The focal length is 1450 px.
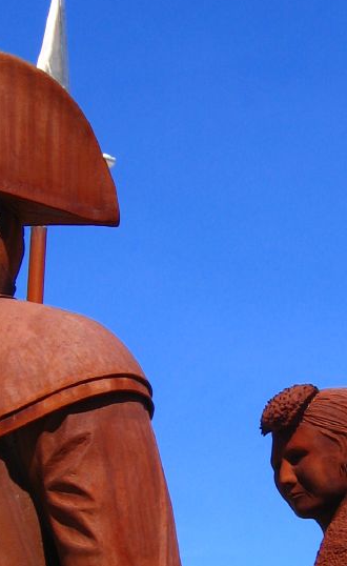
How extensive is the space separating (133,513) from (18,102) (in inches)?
48.1

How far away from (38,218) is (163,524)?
1.05 metres

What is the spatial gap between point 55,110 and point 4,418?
100 centimetres

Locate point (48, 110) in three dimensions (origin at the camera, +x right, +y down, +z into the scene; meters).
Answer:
(-0.34, -0.46, 3.93)

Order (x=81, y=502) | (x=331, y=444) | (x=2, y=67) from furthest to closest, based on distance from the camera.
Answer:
(x=331, y=444)
(x=2, y=67)
(x=81, y=502)

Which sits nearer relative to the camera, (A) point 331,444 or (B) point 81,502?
(B) point 81,502

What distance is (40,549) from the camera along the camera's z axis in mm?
3332

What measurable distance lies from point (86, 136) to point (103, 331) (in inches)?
28.2

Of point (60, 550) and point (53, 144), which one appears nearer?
point (60, 550)

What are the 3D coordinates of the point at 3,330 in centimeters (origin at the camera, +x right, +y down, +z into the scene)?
(-41, 11, 347)

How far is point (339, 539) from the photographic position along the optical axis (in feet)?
15.5

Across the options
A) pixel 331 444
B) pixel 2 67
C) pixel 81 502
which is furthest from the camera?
pixel 331 444

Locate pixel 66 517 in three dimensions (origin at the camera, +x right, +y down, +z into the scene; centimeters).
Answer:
(-24, 53, 325)

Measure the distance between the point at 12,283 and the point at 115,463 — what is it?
2.94 ft

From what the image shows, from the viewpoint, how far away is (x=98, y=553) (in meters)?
3.21

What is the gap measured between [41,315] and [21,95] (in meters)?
0.70

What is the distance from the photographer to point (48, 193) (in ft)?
12.8

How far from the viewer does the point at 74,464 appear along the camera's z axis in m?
3.28

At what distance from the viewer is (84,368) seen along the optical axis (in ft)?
11.0

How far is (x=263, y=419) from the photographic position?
4910 mm

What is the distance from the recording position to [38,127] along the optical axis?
3916mm

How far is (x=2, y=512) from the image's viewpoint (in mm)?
3313
